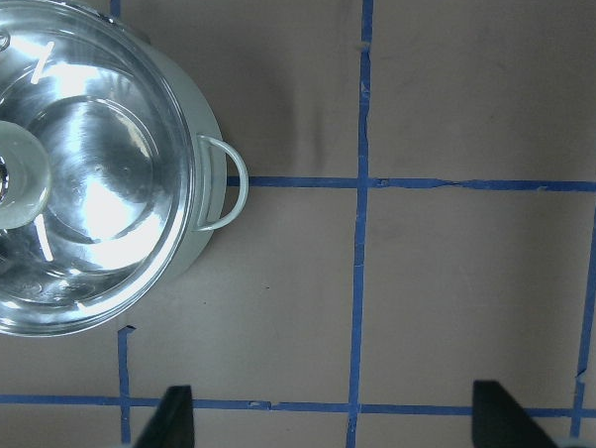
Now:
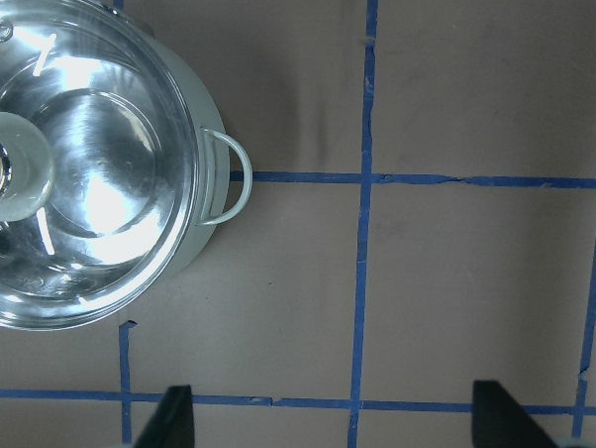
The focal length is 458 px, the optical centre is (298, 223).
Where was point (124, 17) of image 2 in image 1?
[120, 25]
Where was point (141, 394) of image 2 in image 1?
[139, 399]
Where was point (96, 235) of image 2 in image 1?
[93, 241]
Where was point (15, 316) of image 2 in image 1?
[13, 323]
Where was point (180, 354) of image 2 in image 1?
[179, 359]
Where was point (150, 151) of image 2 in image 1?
[148, 157]
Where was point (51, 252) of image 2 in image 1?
[50, 258]
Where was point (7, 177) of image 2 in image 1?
[4, 185]
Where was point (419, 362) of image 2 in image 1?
[417, 365]
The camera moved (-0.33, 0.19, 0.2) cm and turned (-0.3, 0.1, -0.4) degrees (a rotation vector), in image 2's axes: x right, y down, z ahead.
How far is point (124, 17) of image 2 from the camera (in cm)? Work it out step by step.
Same point in image 1: (120, 25)
Lens distortion: small
With the camera's turn undone = (120, 25) rotated by (0.3, -0.1, 0.4) degrees = (120, 21)
Disparity in x = 120 - 124 = -4 px, too small to triangulate
Estimated depth ≈ 33.1 cm
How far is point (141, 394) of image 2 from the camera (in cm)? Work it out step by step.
Same point in image 1: (139, 399)
Lens distortion: small
With the camera's turn undone = (139, 399) rotated by (0.3, -0.1, 0.4) degrees = (137, 395)
Disparity in x = 137 - 141 = -4 px, too small to triangulate
Estimated depth ≈ 48.8 cm
